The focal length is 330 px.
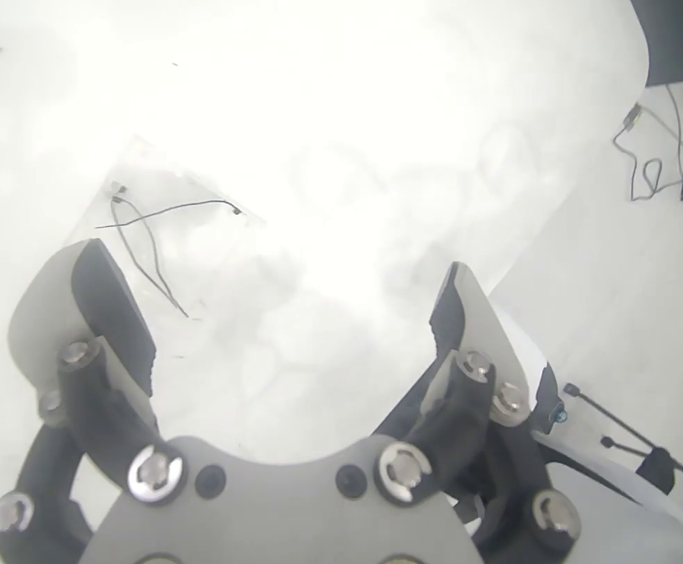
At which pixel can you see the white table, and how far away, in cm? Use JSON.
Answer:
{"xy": [301, 8], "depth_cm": 21.7}

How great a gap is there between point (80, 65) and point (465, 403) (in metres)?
0.266

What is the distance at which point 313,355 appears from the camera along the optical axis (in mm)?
298

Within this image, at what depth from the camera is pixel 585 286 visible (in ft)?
5.376

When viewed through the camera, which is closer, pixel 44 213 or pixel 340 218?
pixel 44 213

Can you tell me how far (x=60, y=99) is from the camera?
170 millimetres

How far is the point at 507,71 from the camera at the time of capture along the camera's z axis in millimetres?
301

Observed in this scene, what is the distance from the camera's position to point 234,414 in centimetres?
28.0

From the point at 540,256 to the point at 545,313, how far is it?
272mm

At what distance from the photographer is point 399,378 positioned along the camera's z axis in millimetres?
343

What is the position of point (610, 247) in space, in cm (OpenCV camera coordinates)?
(121.6, -15.8, 163.2)

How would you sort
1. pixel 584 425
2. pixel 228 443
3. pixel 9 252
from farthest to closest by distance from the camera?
pixel 584 425 → pixel 228 443 → pixel 9 252

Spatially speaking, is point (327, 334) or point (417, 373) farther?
point (417, 373)

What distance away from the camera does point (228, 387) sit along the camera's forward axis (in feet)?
0.893

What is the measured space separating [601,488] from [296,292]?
503 mm

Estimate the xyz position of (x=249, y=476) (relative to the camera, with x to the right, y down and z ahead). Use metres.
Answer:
(-0.016, 0.034, 0.058)

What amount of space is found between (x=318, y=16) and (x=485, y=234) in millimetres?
242

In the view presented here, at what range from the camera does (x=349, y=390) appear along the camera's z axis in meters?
0.323

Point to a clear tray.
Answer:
(199, 189)
